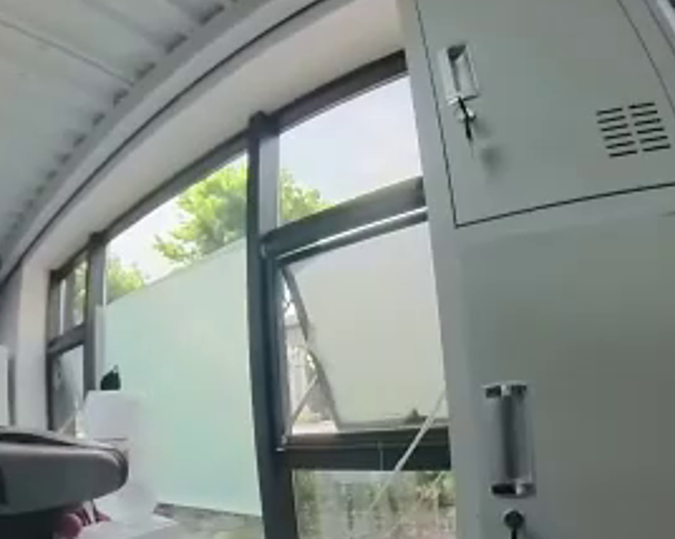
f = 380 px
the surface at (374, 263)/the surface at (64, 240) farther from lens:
The surface at (64, 240)
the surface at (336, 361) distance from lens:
1.45 m
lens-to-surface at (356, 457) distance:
1.15 m
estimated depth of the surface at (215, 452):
1.61 m
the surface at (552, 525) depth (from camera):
0.26 m
